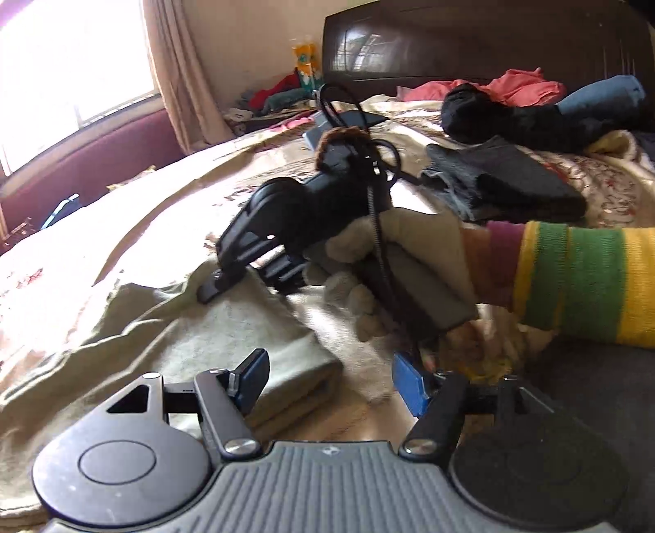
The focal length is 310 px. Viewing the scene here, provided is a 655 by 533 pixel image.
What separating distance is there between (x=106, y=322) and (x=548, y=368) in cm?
39.2

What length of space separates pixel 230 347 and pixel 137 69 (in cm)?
256.5

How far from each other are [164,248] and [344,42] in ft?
4.788

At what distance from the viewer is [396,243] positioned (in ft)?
0.662

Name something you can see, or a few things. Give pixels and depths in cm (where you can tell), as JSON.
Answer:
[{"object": "dark headboard", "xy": [470, 41], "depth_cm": 75.3}, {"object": "black garment", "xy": [491, 119], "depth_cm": 50.6}, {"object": "floral bedspread", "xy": [171, 197], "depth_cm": 56.4}, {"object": "window", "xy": [62, 61]}, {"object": "pale green pants", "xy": [164, 340]}]

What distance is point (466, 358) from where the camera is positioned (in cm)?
21.0

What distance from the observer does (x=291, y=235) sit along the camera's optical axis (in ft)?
0.723

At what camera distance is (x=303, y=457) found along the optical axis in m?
0.056

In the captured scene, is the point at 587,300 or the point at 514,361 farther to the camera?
the point at 514,361

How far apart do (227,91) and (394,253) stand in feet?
7.220

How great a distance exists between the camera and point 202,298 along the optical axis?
0.852 ft

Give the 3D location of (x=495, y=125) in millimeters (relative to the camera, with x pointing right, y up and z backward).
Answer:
(350, 333, -506)

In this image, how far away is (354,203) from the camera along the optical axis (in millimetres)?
206

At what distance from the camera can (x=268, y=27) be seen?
1.466m

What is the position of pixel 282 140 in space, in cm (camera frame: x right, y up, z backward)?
(-13.6, 41.7, -80.8)

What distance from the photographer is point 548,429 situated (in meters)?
0.055

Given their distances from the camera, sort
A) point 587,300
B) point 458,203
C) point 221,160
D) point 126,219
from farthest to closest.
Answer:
point 221,160, point 126,219, point 458,203, point 587,300

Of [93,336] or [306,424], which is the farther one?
[93,336]
